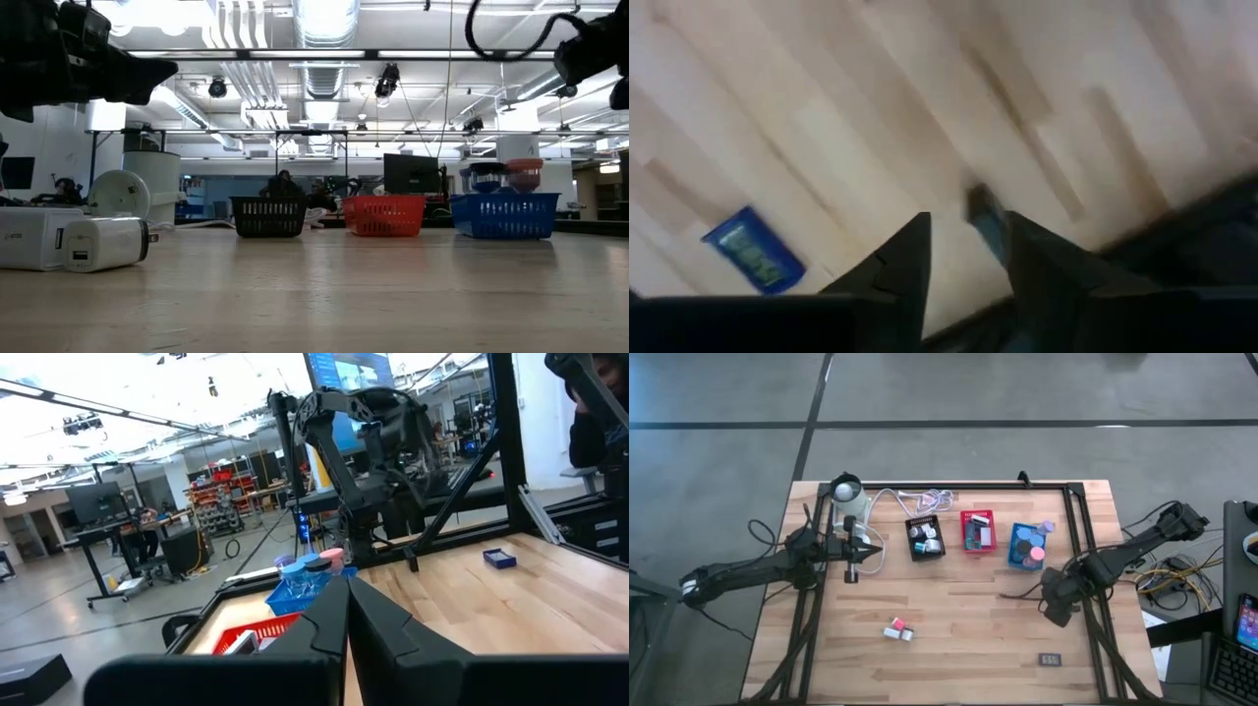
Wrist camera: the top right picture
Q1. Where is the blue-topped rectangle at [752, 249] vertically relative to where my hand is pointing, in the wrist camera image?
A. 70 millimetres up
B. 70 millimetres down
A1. B

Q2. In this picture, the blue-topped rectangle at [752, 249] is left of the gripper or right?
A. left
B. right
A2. A

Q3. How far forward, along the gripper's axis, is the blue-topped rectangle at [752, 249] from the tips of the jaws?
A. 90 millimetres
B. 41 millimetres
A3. A

